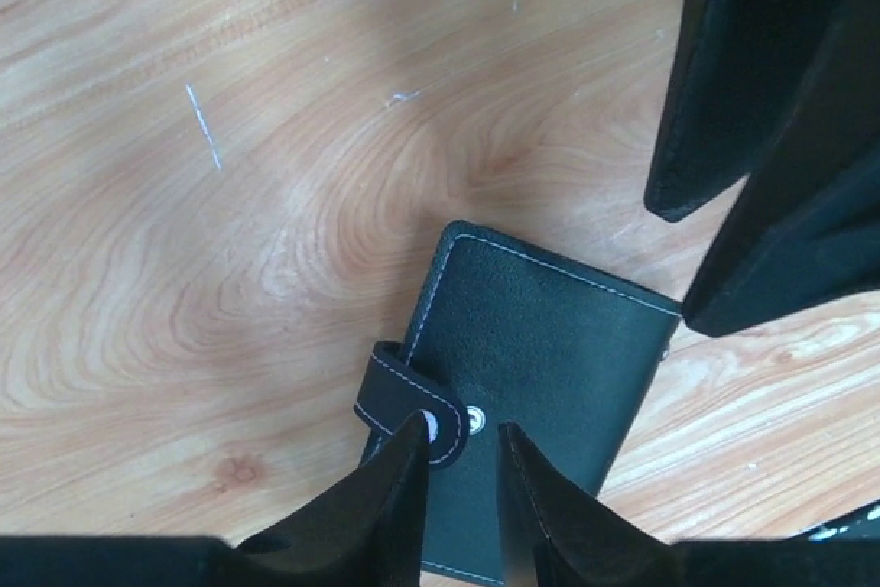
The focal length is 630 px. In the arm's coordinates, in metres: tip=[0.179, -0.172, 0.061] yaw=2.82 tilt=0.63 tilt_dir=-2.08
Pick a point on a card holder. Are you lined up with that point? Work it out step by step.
Card holder: pixel (536, 340)
Spot straight below the gripper: (455, 411)
Error right in the picture ≈ 0.025 m
Error up in the picture ≈ 0.014 m
Picture right, in the arm's axes = (cos(yaw), sin(yaw)) = (cos(2.82), sin(2.82)) = (-0.949, 0.316)
Picture up, in the arm's axes = (-sin(yaw), cos(yaw)) = (-0.316, -0.949)
Move = error right · picture right + error up · picture up = 0.025 · (-0.949, 0.316) + 0.014 · (-0.316, -0.949) = (-0.028, -0.005) m
New position = tip + move = (0.179, -0.172) + (-0.028, -0.005) = (0.151, -0.177) m
Distance to move = √((-0.028)² + (-0.005)²) = 0.028 m
Lined up (within 0.02 m)? 0.028 ≥ 0.02, so no
